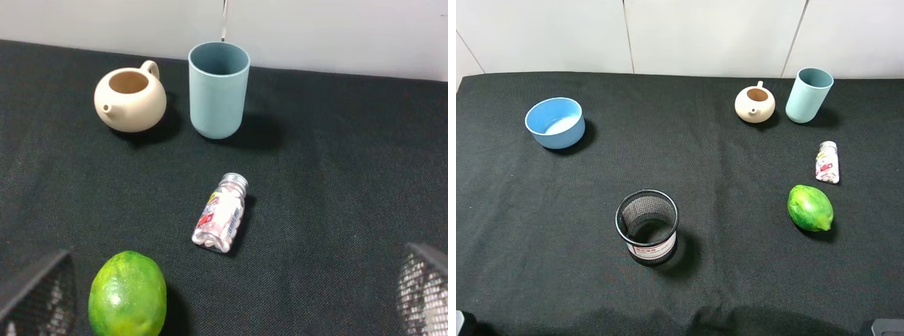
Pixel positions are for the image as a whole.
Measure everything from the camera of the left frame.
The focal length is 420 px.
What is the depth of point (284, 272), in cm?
41.3
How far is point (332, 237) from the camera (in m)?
0.442
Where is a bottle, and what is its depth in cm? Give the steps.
Location: (221, 221)
Edge pixels: (208, 248), (238, 173)
Size in pixels = sqrt((238 - 208)^2 + (248 - 173)^2) = 81 px
True size: about 8.7 cm
Distance = focal length * true size / size in pixels = 420 * 8.7 / 81 = 45.1 cm
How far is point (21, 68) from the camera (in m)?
0.617
